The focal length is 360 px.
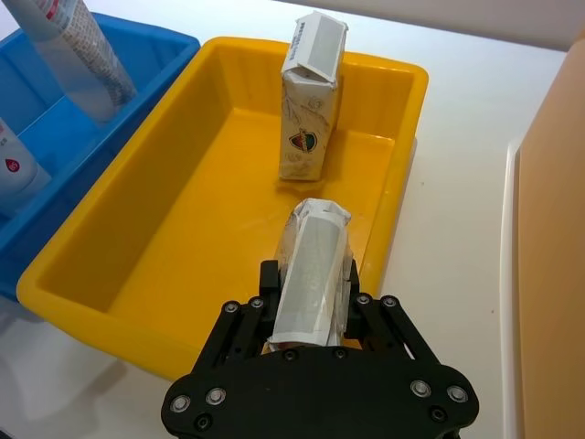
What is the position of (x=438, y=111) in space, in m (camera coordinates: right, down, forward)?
(0.133, -0.100, 0.330)

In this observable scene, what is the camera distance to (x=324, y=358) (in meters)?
0.113

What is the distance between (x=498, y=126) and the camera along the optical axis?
31.5 centimetres

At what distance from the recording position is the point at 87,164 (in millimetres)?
236

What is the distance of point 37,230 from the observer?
0.223m

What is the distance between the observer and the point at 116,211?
0.234m

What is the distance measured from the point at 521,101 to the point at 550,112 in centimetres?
11.2

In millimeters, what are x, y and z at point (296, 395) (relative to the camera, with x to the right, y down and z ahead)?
(1, 50, 102)

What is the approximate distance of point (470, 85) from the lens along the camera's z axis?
34.3 centimetres

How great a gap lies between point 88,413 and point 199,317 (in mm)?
86

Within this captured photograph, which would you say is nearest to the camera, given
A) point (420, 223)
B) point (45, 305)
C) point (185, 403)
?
point (185, 403)

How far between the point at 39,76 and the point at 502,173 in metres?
0.424

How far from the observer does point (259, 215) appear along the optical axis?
0.910ft

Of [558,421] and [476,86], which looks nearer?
[558,421]

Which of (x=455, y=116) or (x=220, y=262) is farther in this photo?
(x=455, y=116)

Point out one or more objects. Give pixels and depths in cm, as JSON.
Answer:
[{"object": "cream carton", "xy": [313, 248], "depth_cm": 14.3}]

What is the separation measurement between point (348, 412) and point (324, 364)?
0.057 feet

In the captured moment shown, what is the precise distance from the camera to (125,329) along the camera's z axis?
177 millimetres
